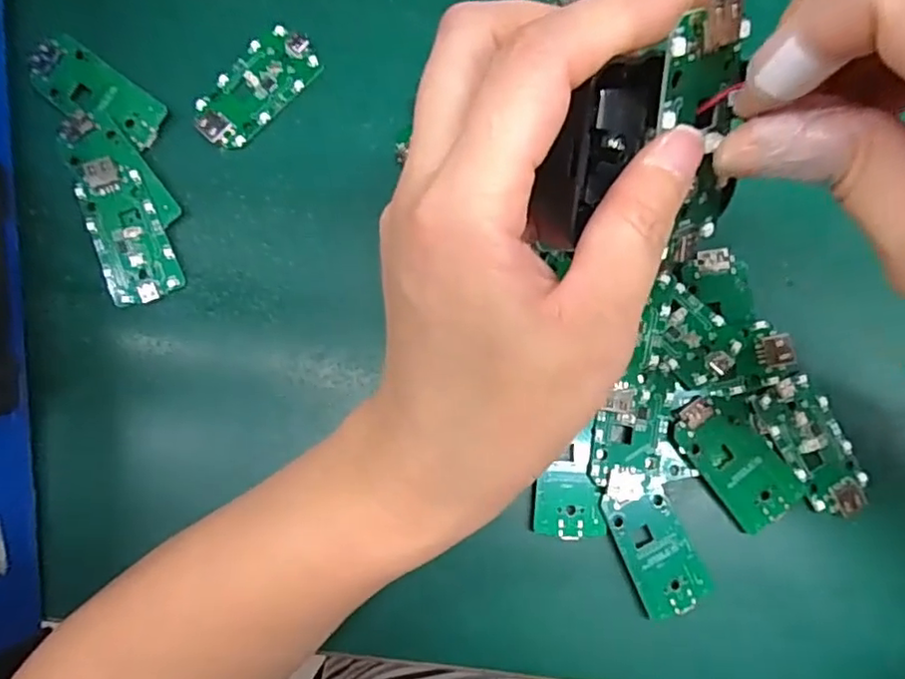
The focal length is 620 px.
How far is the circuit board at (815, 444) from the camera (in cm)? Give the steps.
Endpoints: (768, 380), (857, 512)
Actual size ≈ 7.0 cm
Size in pixels = √((857 − 768)² + (512 − 380)²) = 159 px
Distance from the camera = focal length × actual size / size in pixels = 620 × 7.0 / 159 = 27.3 cm
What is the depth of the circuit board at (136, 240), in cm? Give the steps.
Endpoints: (107, 155), (158, 301)
Actual size ≈ 6.9 cm
Size in pixels = √((158 − 107)² + (301 − 155)²) = 155 px
Distance from the camera = focal length × actual size / size in pixels = 620 × 6.9 / 155 = 27.6 cm
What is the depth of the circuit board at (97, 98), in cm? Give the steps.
Endpoints: (31, 53), (155, 141)
Actual size ≈ 6.9 cm
Size in pixels = √((155 − 31)² + (141 − 53)²) = 152 px
Distance from the camera = focal length × actual size / size in pixels = 620 × 6.9 / 152 = 28.1 cm
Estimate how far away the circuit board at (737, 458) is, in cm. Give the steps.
Endpoints: (690, 402), (780, 518)
Actual size ≈ 6.4 cm
Size in pixels = √((780 − 690)² + (518 − 402)²) = 147 px
Distance from the camera = focal length × actual size / size in pixels = 620 × 6.4 / 147 = 27.0 cm
